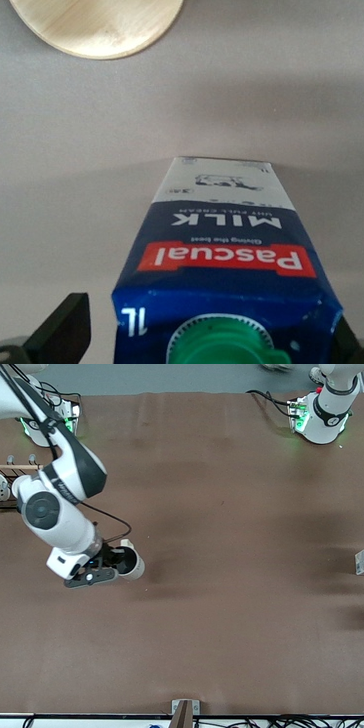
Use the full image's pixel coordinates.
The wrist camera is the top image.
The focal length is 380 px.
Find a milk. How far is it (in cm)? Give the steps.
Position in the image: (222, 301)
Endpoints: (118, 279), (330, 285)
Span in pixels = √((330 - 118)² + (285 - 279)²) = 212 px
Physical span ≈ 6.7 cm
Distance = focal length × physical span / span in pixels = 380 × 6.7 / 212 = 12.0 cm
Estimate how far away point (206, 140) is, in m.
0.29
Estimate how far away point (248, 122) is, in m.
0.29
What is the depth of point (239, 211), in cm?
18.0
